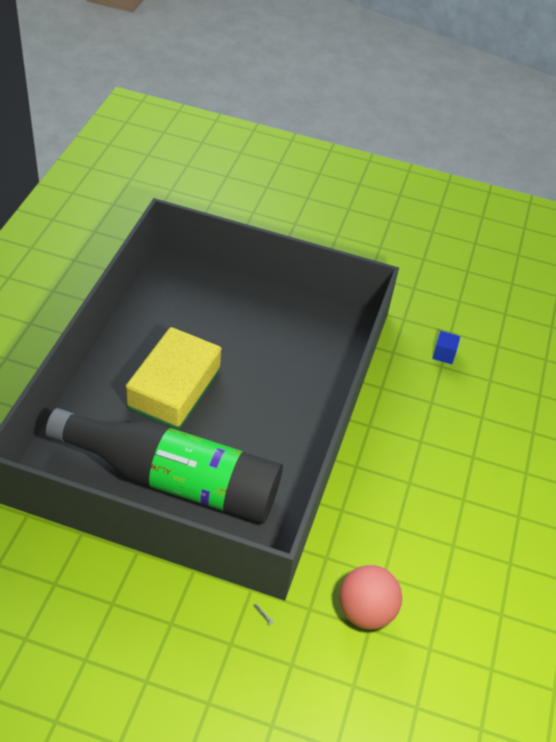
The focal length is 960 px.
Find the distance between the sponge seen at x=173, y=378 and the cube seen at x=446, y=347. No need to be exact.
0.31 m.
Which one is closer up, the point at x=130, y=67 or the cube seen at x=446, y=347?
The cube seen at x=446, y=347.
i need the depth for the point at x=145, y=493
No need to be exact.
0.94 m.
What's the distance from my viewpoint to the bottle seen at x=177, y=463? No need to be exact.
0.90 m.
